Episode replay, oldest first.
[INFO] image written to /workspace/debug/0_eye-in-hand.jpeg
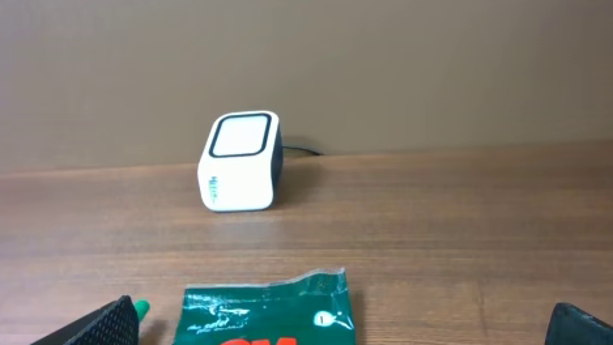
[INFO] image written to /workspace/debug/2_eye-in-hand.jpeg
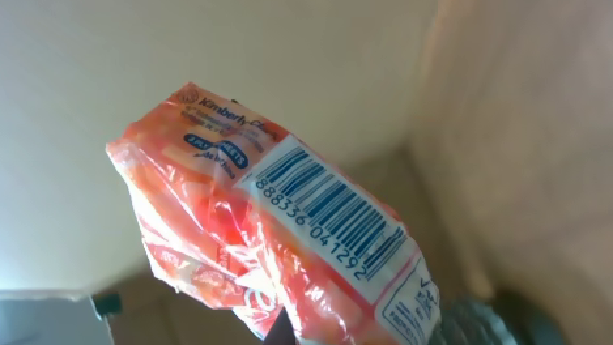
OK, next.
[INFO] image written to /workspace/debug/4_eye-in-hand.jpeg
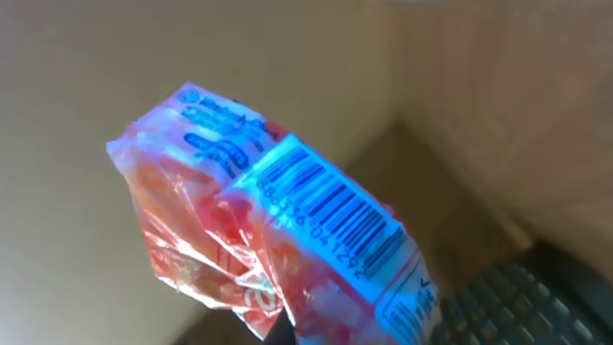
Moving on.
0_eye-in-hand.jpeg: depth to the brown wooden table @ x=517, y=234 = 41 cm.
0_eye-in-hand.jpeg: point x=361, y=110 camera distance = 61 cm.
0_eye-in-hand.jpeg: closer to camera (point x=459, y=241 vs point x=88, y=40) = Point x=459, y=241.
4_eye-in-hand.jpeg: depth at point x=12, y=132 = 24 cm.
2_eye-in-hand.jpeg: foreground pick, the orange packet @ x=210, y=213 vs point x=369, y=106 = The orange packet @ x=210, y=213.
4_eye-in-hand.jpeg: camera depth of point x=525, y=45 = 19 cm.
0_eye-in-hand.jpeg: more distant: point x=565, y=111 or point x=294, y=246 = Point x=565, y=111.
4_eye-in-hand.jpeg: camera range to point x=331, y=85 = 48 cm.
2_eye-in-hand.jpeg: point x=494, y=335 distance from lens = 44 cm.
